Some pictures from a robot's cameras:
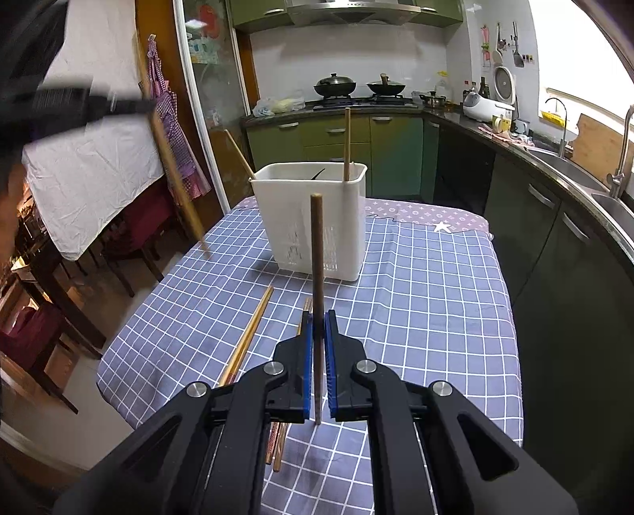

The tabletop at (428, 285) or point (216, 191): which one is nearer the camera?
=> The tabletop at (428, 285)
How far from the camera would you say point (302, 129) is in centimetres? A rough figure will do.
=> 156 cm
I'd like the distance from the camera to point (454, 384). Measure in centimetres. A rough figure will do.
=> 22 cm
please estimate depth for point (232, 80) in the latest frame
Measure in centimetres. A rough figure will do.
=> 135 cm
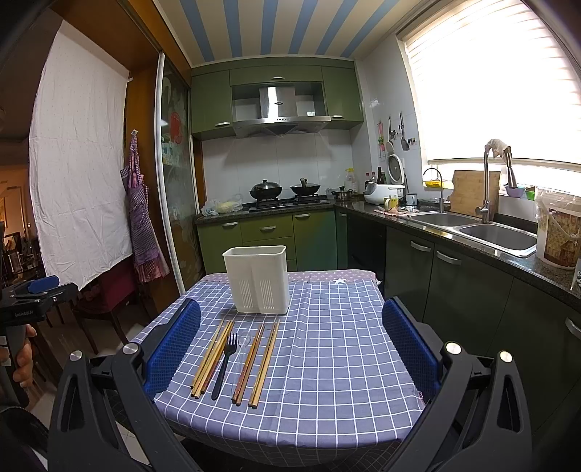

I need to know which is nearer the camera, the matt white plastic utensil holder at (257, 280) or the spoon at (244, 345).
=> The spoon
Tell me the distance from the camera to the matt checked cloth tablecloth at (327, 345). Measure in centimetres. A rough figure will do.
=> 40 cm
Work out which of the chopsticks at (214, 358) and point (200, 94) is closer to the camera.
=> The chopsticks at (214, 358)
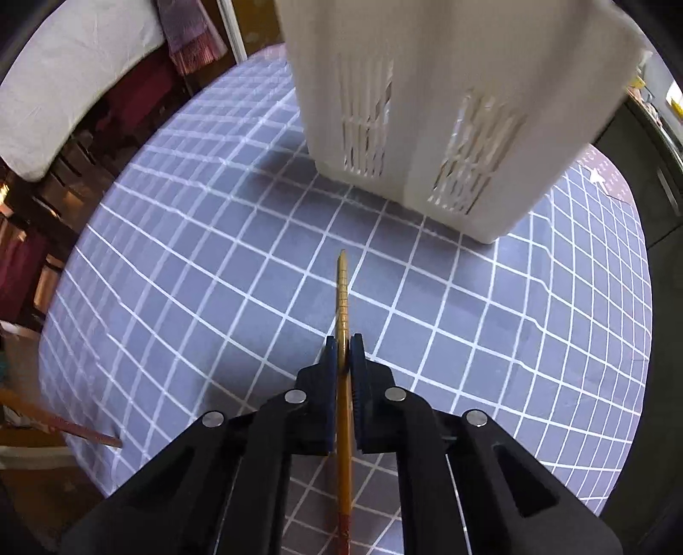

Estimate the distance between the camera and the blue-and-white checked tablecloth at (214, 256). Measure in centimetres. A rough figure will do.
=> 16 cm
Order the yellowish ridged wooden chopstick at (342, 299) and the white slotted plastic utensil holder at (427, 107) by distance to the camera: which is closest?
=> The white slotted plastic utensil holder
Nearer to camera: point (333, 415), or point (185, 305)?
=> Point (333, 415)
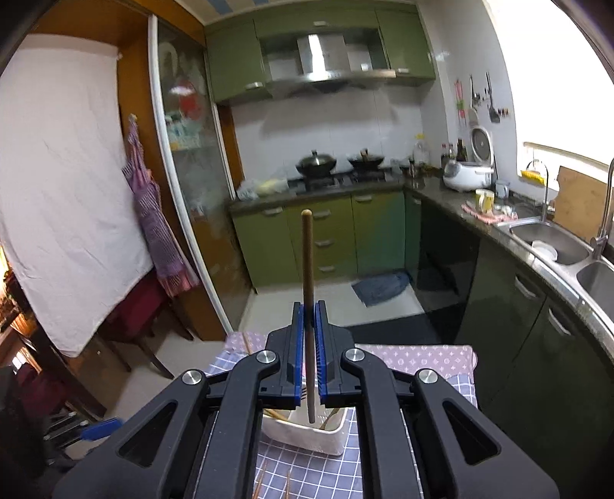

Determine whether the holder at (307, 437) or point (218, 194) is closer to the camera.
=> The holder at (307, 437)
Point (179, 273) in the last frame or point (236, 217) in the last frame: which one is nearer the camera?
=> Point (179, 273) in the last frame
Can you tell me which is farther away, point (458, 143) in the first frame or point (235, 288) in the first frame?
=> Point (458, 143) in the first frame
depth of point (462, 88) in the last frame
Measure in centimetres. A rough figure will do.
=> 111 cm
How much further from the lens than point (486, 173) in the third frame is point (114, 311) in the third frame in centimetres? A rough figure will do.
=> 5 cm
